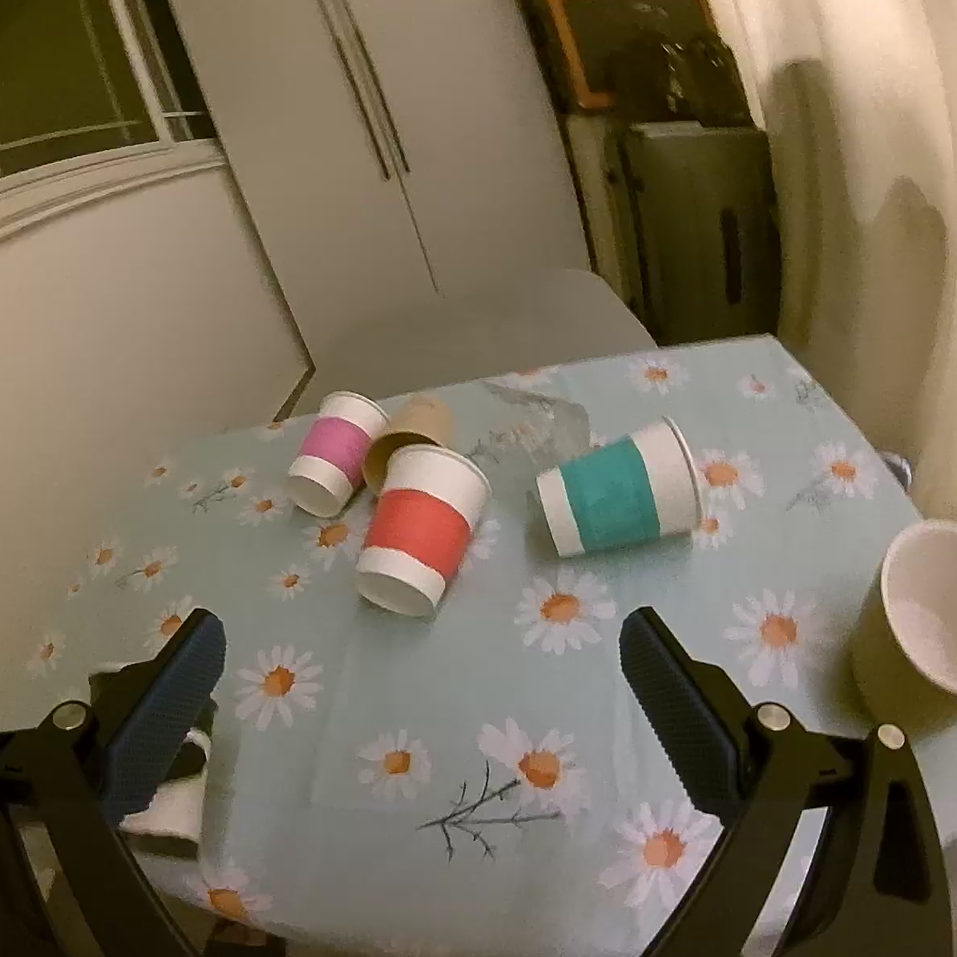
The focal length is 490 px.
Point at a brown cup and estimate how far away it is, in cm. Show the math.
Location: (422, 419)
Endpoints: (363, 466), (450, 409)
Apparent size = √((450 - 363)² + (466 - 409)²) = 104 px
Real size ≈ 8.4 cm
Distance = focal length · real size / apparent size = 490 · 8.4 / 104 = 39.6 cm
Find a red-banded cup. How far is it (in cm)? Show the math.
Location: (435, 491)
Endpoints: (398, 612), (448, 450)
Apparent size = √((448 - 398)² + (612 - 450)²) = 170 px
Real size ≈ 10.7 cm
Distance = focal length · real size / apparent size = 490 · 10.7 / 170 = 30.8 cm
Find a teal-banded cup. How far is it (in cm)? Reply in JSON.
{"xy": [631, 491], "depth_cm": 25.7}
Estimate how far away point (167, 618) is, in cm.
37.1
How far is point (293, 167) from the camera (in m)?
1.277
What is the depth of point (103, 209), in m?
0.830
